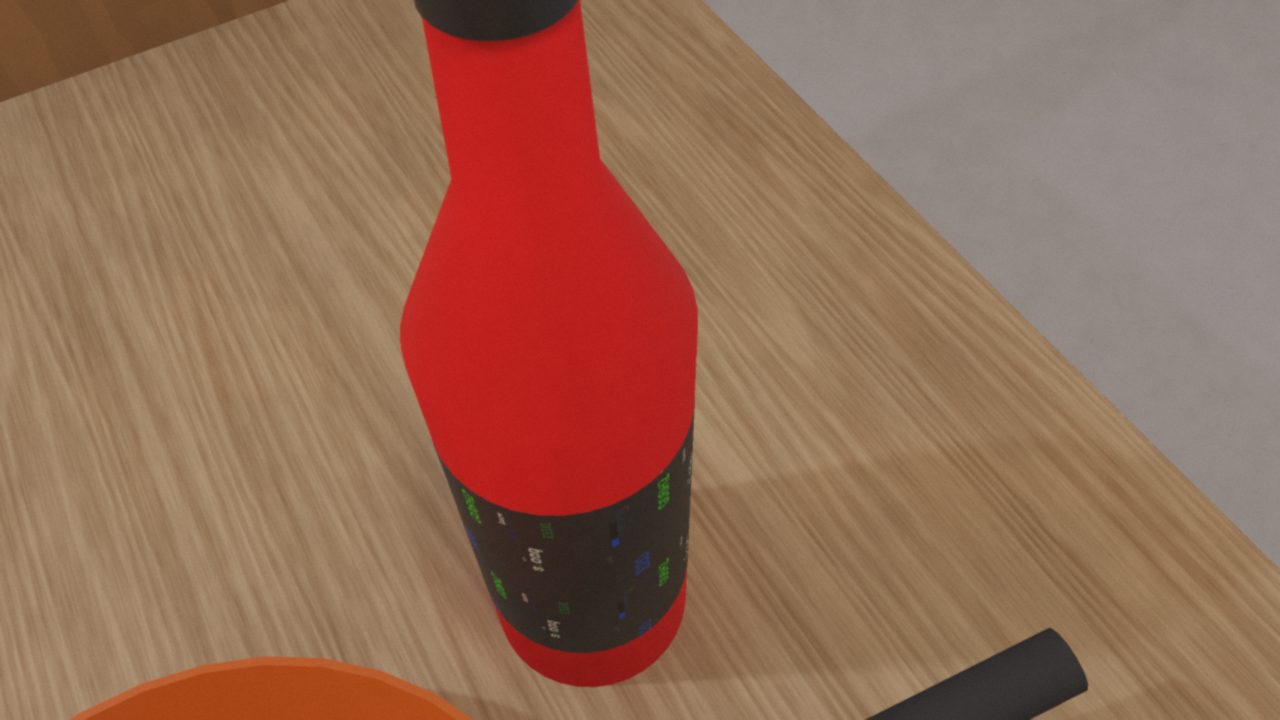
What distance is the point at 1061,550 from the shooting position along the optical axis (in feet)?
1.39

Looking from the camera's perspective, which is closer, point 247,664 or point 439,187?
point 247,664

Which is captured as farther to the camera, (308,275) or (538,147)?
(308,275)

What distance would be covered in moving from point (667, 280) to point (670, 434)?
0.143 feet

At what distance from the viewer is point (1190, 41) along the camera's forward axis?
5.569 ft

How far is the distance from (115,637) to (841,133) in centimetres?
137.1

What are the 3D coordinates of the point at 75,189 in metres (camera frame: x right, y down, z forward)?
(-0.301, -0.091, 0.550)

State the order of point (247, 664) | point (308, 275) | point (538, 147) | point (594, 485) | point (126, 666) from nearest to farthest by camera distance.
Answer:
point (538, 147) < point (594, 485) < point (247, 664) < point (126, 666) < point (308, 275)

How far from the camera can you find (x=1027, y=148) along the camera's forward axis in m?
1.57

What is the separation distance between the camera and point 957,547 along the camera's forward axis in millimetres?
425

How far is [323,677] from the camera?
35.8 centimetres

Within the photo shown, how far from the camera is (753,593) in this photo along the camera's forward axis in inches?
16.35

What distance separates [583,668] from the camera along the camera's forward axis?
1.236 ft

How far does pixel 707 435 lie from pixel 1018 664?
171 millimetres

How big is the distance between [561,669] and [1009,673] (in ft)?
0.51

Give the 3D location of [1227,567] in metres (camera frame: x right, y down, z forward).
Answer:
(0.238, 0.084, 0.417)

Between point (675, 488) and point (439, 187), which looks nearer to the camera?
point (675, 488)

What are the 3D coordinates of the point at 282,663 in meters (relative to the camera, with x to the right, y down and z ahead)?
(-0.124, 0.105, 0.357)

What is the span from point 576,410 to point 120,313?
358 millimetres

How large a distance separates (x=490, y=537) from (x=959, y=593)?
0.21m

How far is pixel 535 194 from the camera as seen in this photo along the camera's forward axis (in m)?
0.20

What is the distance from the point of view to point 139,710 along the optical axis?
13.96 inches

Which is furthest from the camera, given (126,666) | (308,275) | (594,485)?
(308,275)
